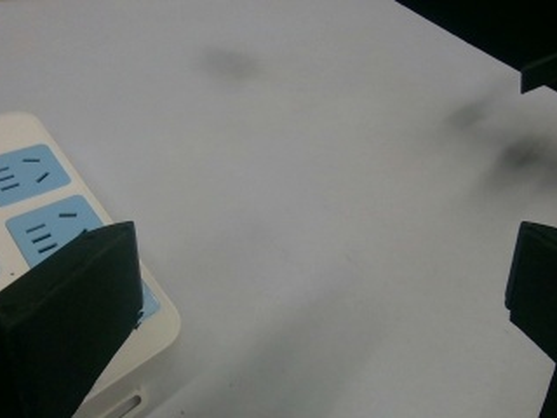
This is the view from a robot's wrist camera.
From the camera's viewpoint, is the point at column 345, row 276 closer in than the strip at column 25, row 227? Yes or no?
no
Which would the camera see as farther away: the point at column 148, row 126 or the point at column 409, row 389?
the point at column 148, row 126
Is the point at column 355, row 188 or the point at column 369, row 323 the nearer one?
the point at column 369, row 323
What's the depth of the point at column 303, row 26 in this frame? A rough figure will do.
roughly 45 centimeters
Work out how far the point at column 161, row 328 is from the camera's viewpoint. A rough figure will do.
roughly 16 centimeters
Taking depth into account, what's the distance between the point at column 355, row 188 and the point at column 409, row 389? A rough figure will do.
roughly 14 centimeters
